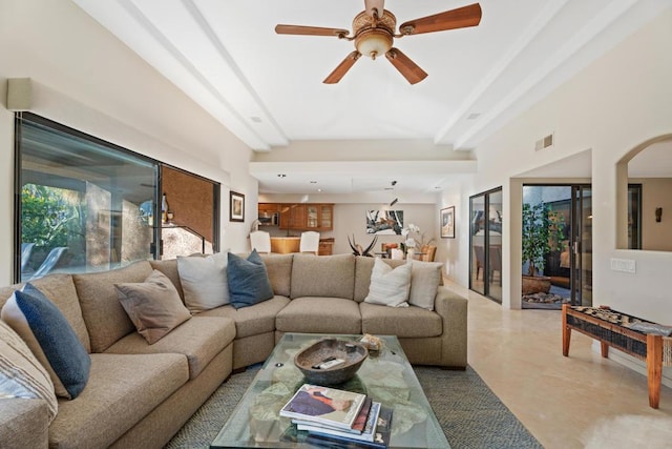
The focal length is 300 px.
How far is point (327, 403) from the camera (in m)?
1.27
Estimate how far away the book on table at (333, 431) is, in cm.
115.3
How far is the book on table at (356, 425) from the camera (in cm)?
118.9
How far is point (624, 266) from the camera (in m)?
2.68
